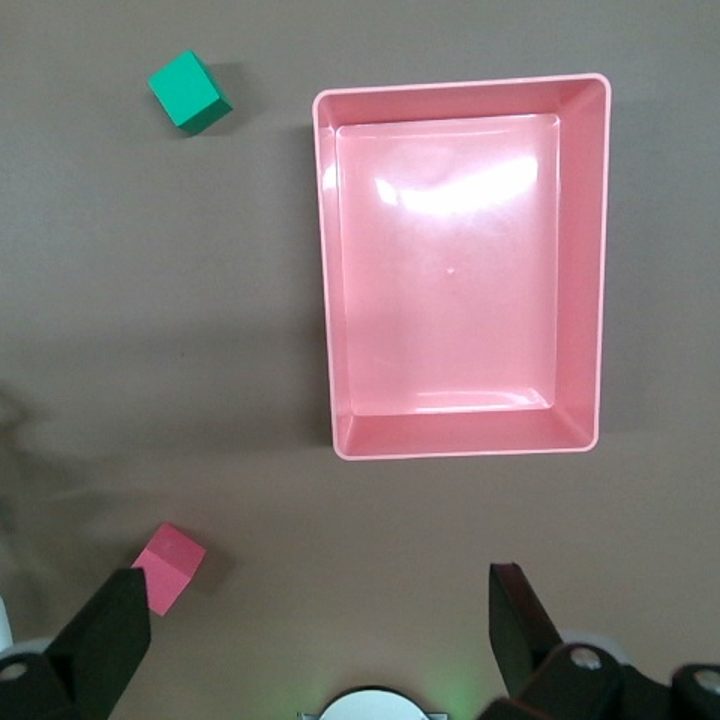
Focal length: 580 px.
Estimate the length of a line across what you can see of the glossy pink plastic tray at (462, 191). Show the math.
True size ≈ 32.7 cm
Opposite edges: (461, 83), (475, 453)
Apparent size = √((475 − 461)² + (453 − 83)²) = 370 px
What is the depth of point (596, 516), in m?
0.649
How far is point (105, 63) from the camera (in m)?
0.563
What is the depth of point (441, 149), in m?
0.568
